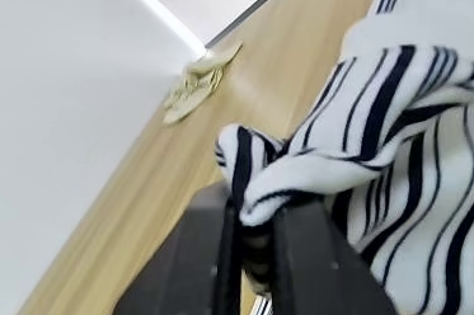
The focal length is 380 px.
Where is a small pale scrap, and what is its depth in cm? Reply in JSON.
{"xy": [198, 81], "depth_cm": 81.3}
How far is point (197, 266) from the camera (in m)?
0.07
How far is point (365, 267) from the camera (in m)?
0.07
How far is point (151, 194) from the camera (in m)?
0.61
